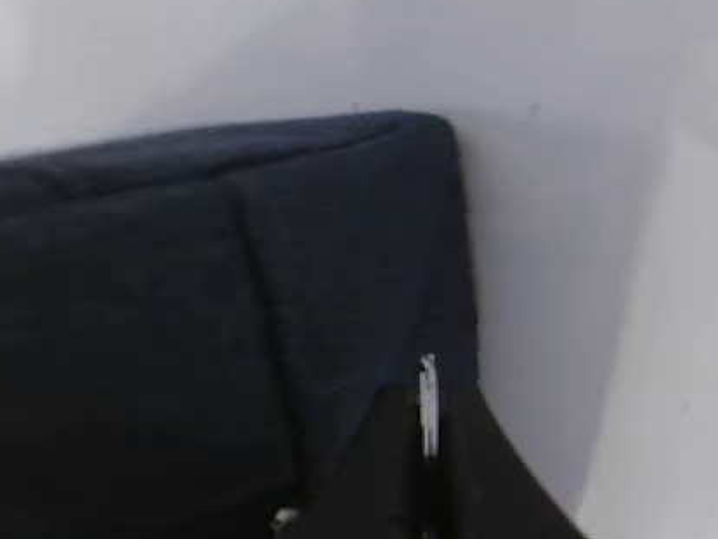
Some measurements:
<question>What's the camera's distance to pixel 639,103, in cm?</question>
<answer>About 17.5 cm</answer>
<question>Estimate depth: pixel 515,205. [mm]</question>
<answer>About 199 mm</answer>
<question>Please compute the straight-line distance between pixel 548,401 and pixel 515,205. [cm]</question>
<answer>About 4.7 cm</answer>
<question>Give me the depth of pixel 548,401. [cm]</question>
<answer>About 19.9 cm</answer>
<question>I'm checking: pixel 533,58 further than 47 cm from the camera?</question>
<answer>No</answer>
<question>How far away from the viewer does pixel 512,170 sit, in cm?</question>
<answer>About 19.9 cm</answer>
